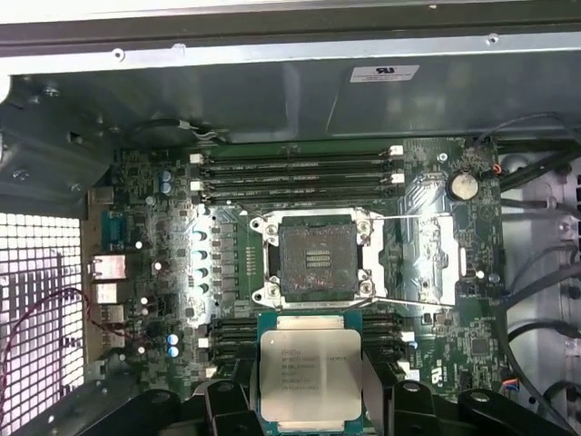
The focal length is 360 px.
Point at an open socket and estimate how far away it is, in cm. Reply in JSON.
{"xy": [317, 258], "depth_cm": 27.5}
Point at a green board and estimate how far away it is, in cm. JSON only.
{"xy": [144, 237], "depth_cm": 28.1}
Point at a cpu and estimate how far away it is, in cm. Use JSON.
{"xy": [309, 374], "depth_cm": 14.7}
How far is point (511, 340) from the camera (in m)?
0.276
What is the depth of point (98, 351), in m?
0.256
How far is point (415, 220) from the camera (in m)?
0.278
